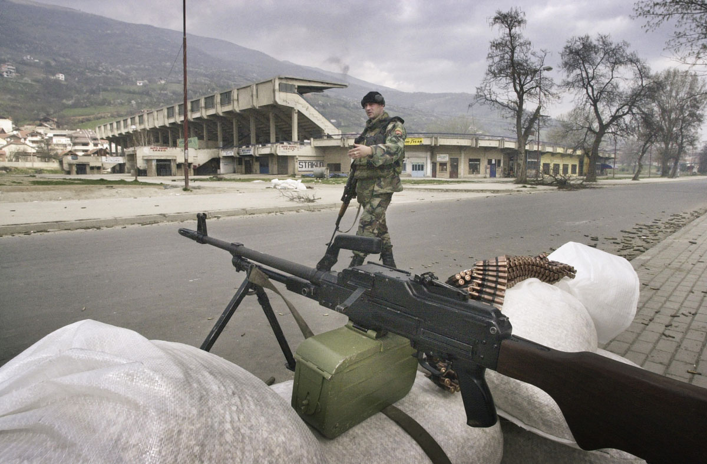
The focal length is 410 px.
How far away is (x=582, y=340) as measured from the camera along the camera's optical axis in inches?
76.4

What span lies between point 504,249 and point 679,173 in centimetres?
8713

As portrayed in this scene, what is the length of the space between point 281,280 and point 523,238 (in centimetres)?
609

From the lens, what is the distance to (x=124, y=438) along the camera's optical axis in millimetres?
764

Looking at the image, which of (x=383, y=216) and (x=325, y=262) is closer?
(x=325, y=262)

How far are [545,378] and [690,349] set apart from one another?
2.50 metres

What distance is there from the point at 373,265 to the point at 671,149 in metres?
72.0

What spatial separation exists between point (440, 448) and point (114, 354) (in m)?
1.08

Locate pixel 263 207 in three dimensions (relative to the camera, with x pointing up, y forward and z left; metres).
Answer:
(0.65, 10.64, 2.36)

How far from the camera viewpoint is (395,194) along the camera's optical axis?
16.7m

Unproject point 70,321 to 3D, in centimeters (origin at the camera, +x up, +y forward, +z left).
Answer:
(-68, 314, 217)

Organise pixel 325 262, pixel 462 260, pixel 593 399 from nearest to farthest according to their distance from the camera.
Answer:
pixel 593 399, pixel 325 262, pixel 462 260

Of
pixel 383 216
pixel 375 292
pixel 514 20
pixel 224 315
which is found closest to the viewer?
pixel 375 292

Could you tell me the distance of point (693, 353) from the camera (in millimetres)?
2717

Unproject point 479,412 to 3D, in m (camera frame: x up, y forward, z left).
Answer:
(-0.55, 1.25, -0.39)

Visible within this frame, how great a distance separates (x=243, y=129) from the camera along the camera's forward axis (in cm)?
5938

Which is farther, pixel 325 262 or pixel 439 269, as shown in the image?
pixel 439 269

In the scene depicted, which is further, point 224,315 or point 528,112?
point 528,112

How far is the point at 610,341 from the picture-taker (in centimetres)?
283

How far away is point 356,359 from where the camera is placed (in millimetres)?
1408

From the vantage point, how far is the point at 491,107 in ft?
101

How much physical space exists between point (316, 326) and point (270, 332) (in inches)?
14.3

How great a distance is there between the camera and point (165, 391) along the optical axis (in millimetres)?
864
